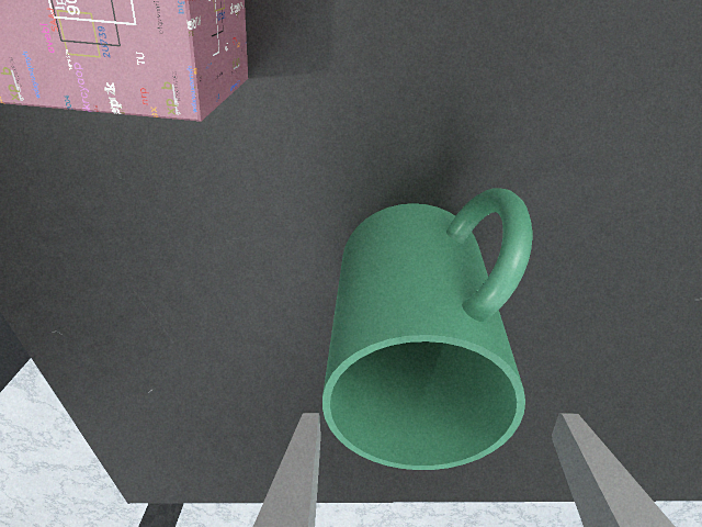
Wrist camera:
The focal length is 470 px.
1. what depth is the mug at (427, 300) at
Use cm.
approx. 17.2 cm
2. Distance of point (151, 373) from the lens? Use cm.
approx. 32.1 cm
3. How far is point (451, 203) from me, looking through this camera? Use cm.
approx. 23.8 cm
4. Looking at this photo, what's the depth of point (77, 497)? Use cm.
approx. 222.0 cm
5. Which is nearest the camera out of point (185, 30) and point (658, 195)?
point (185, 30)
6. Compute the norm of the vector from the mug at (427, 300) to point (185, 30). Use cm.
approx. 11.8 cm
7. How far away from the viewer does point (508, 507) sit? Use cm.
approx. 204.3 cm
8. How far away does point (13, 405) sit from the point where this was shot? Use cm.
approx. 186.9 cm
